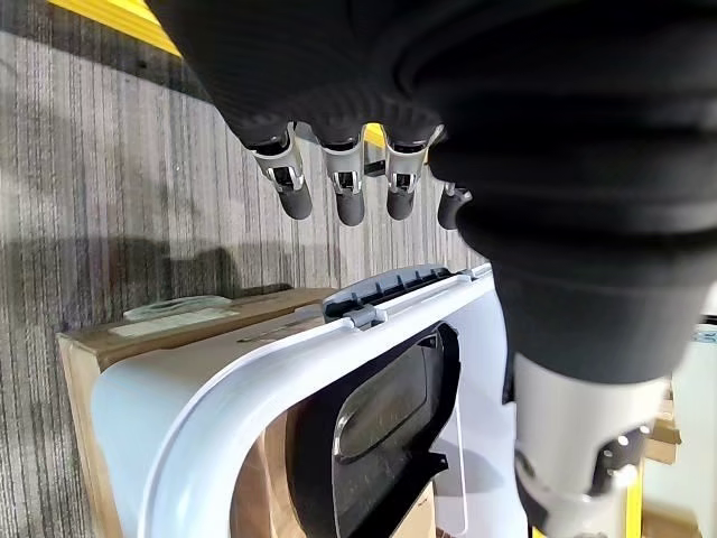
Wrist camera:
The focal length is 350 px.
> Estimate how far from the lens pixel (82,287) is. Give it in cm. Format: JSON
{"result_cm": 47.0}
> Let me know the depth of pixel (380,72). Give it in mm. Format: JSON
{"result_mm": 62}
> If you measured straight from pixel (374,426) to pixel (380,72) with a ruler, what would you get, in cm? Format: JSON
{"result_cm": 29.4}
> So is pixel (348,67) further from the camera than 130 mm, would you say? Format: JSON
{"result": false}
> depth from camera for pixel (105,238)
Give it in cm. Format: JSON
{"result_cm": 48.8}
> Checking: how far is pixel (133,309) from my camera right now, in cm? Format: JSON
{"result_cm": 50.1}
